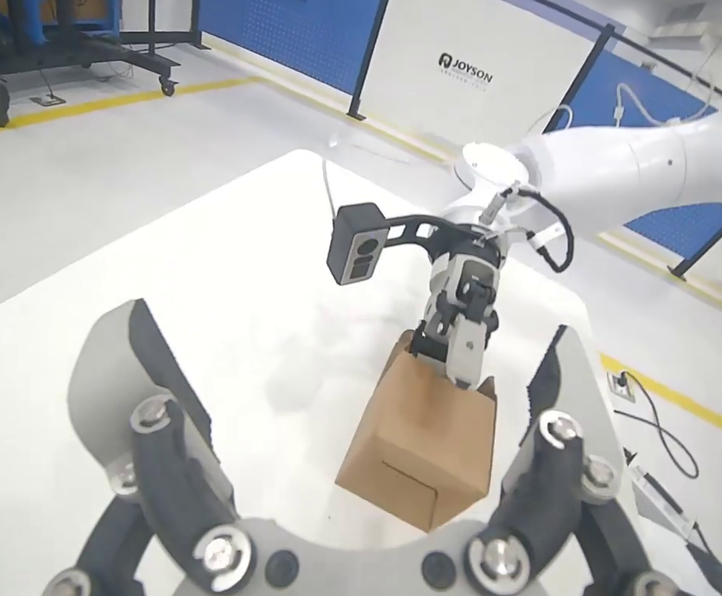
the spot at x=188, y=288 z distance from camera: 35.7 cm
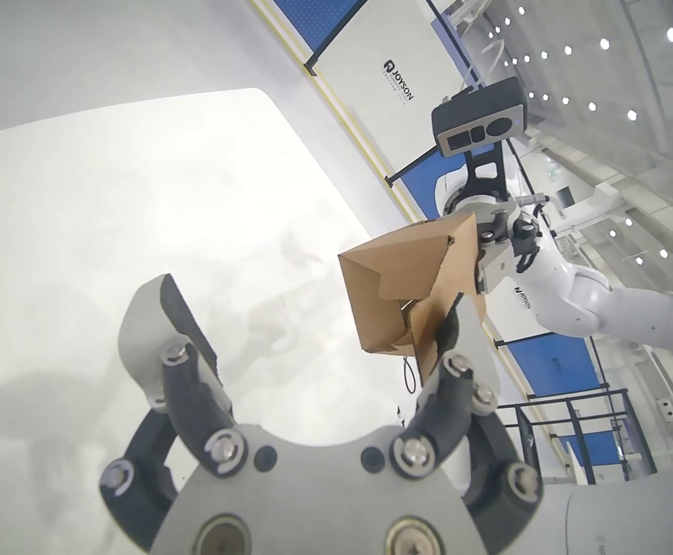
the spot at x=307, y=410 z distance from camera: 30.9 cm
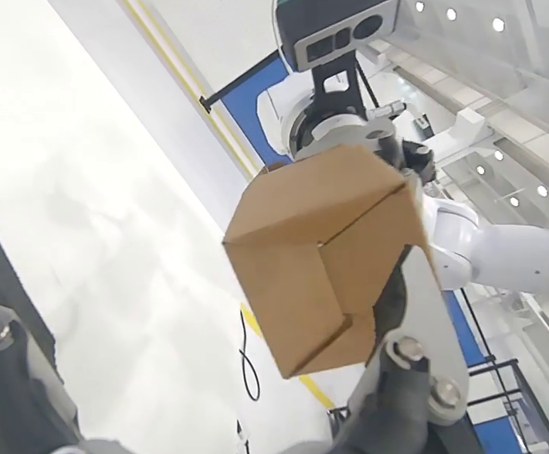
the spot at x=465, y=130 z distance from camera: 579.9 cm
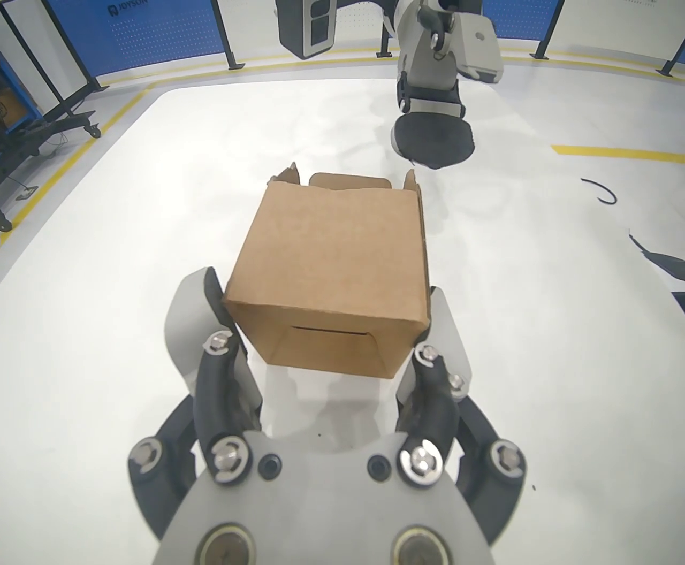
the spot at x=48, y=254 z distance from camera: 23.0 cm
